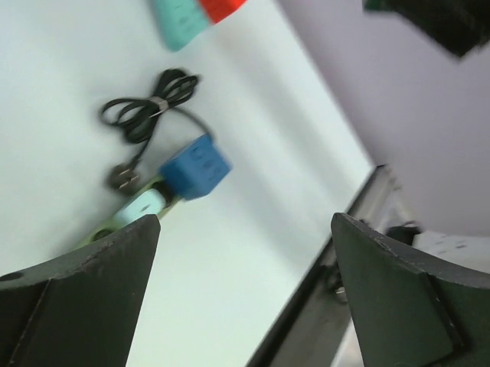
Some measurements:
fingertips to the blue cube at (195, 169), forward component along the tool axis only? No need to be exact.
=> The blue cube at (195, 169) is 7 inches ahead.
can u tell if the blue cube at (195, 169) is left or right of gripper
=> For the blue cube at (195, 169), it's left.
